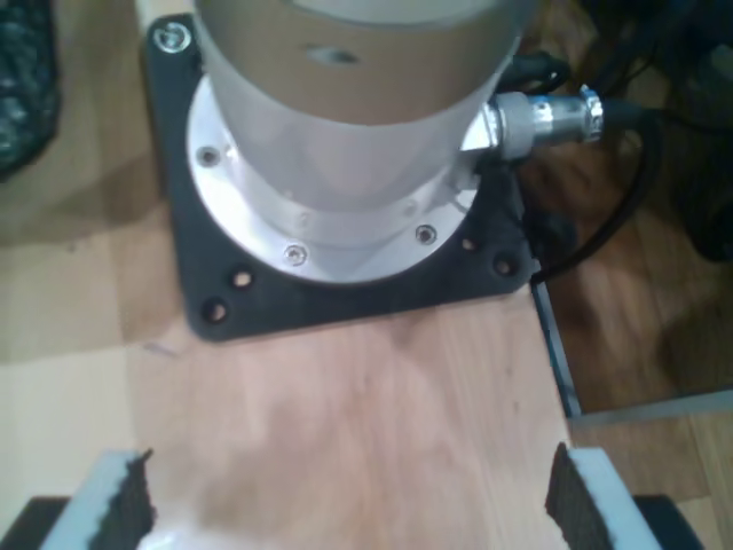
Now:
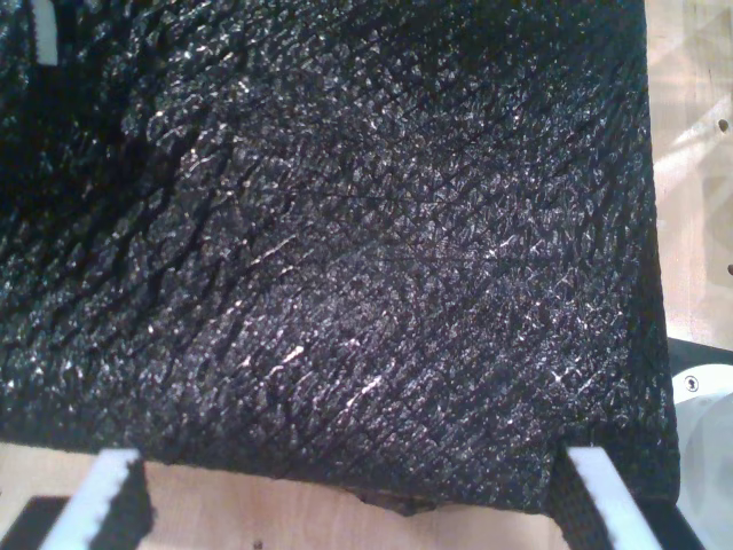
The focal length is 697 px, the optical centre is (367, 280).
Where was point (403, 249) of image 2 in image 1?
out of view
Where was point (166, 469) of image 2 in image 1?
out of view
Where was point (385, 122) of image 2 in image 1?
out of view
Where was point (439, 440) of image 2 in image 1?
out of view
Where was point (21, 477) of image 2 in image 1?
out of view
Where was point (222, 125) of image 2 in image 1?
out of view
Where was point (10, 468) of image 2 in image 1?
out of view
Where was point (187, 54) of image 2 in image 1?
out of view
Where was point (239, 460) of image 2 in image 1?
out of view
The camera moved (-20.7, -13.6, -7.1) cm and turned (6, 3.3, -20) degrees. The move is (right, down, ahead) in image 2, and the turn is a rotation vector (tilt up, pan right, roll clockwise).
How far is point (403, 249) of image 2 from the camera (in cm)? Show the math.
Match in image 1: out of view, so can't triangulate
Estimated depth ≈ 27.0 cm
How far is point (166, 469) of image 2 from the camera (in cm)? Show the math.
Match in image 1: out of view, so can't triangulate
Estimated depth ≈ 30.6 cm
